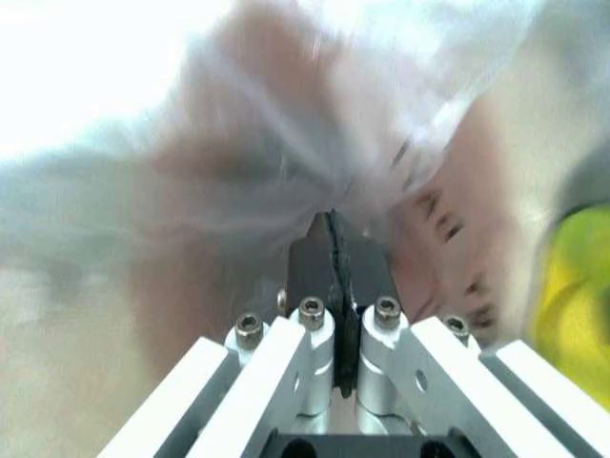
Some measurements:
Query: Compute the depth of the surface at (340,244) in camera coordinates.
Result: ~4.6 in
